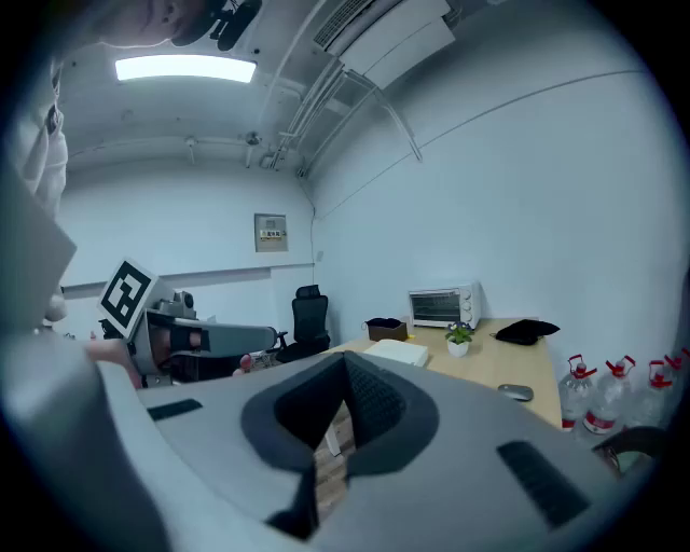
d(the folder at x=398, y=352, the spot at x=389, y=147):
1.72m
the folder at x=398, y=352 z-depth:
0.61m
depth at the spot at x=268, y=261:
2.10m
